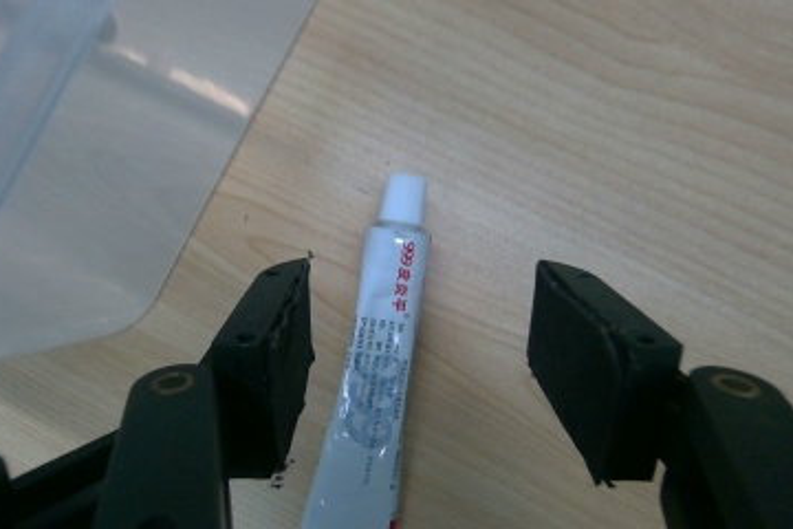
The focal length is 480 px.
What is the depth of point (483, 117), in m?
0.171
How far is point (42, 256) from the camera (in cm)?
17.2
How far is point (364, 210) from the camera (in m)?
0.171
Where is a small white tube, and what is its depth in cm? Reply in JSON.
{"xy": [355, 481], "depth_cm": 15.3}
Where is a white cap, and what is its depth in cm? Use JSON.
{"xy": [406, 192], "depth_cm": 15.5}
